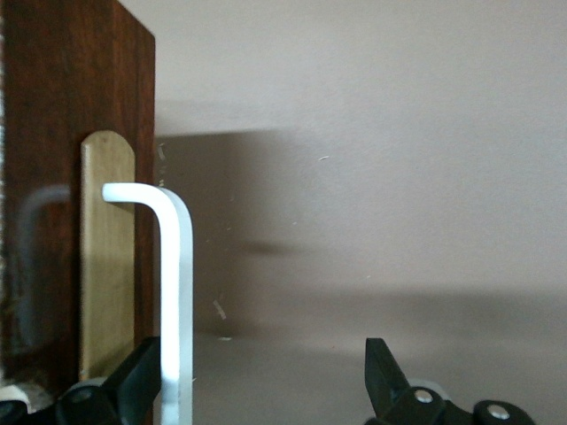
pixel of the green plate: Not in view
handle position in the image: x=174, y=292
